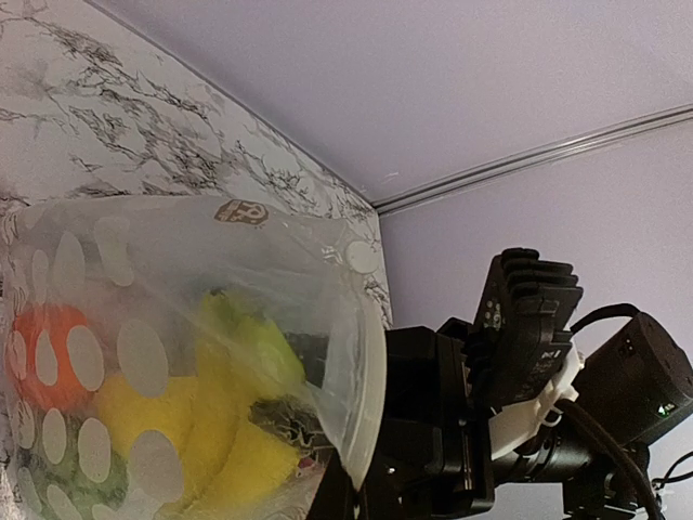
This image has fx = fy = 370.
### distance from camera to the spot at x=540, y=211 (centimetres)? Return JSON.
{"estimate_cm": 74.2}

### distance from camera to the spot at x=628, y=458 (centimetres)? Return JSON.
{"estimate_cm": 13.3}

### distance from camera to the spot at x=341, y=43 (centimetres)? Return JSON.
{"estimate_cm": 46.4}

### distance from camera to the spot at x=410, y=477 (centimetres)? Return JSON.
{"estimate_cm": 12.4}

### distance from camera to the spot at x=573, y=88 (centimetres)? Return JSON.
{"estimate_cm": 56.3}

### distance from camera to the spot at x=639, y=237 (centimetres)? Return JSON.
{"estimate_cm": 61.2}

